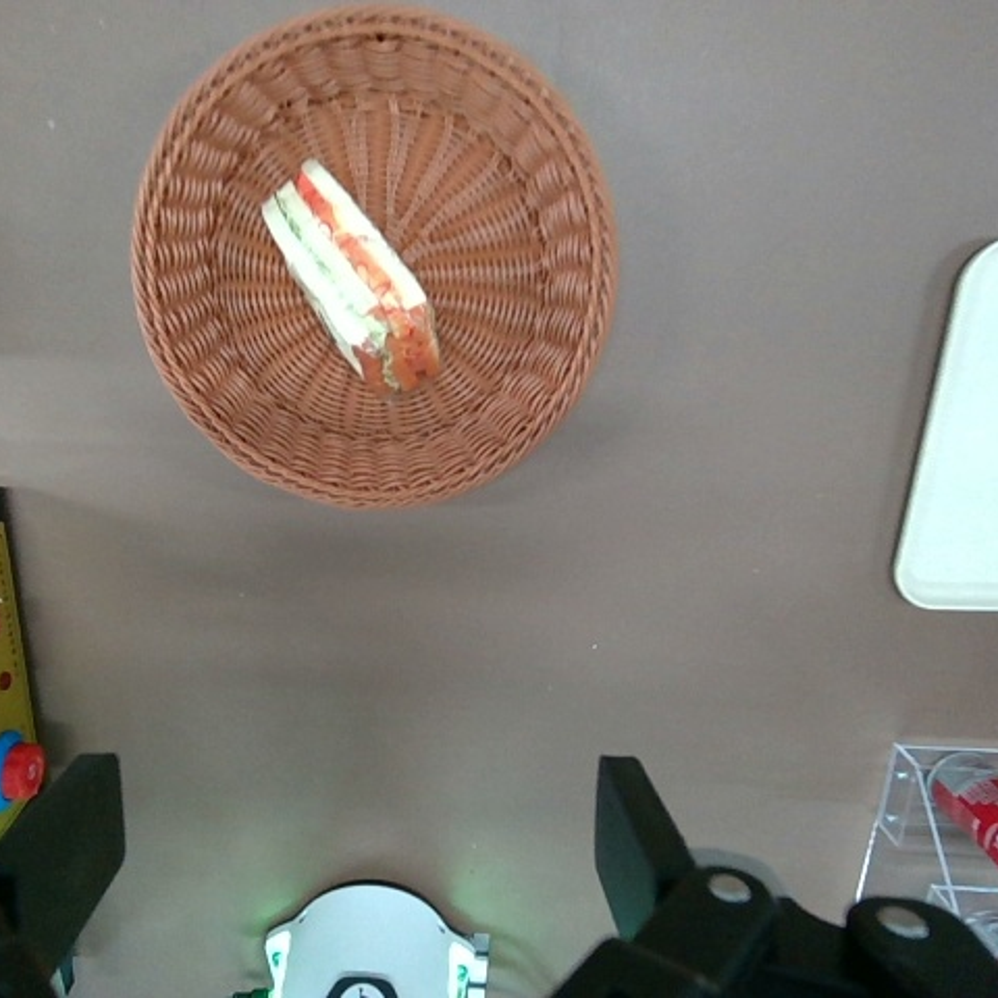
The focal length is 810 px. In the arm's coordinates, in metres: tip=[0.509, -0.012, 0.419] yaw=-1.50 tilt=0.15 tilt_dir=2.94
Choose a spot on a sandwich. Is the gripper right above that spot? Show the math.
Sandwich: at (371, 302)
Going straight down, the gripper lands at: (427, 405)
Error right in the picture ≈ -0.026 m
Error up in the picture ≈ 0.075 m
Picture right, in the arm's axes = (cos(yaw), sin(yaw)) = (cos(-1.50), sin(-1.50)) = (0.071, -0.997)
Picture up, in the arm's axes = (-sin(yaw), cos(yaw)) = (0.997, 0.071)
Move = error right · picture right + error up · picture up = -0.026 · (0.071, -0.997) + 0.075 · (0.997, 0.071) = (0.073, 0.031) m
Goal = tip + move = (0.509, -0.012) + (0.073, 0.031) = (0.582, 0.019) m
Distance to move = √(0.073² + 0.031²) = 0.079 m
Lined up (within 0.02 m)? 0.079 ≥ 0.02, so no
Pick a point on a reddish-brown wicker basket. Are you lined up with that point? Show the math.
Reddish-brown wicker basket: at (458, 150)
Going straight down, the gripper lands at: (427, 405)
Error right in the picture ≈ 0.021 m
Error up in the picture ≈ 0.161 m
Picture right, in the arm's axes = (cos(yaw), sin(yaw)) = (cos(-1.50), sin(-1.50)) = (0.071, -0.997)
Picture up, in the arm's axes = (-sin(yaw), cos(yaw)) = (0.997, 0.071)
Move = error right · picture right + error up · picture up = 0.021 · (0.071, -0.997) + 0.161 · (0.997, 0.071) = (0.162, -0.010) m
Goal = tip + move = (0.509, -0.012) + (0.162, -0.010) = (0.671, -0.022) m
Distance to move = √(0.162² + (-0.010)²) = 0.162 m
Lined up (within 0.02 m)? 0.162 ≥ 0.02, so no
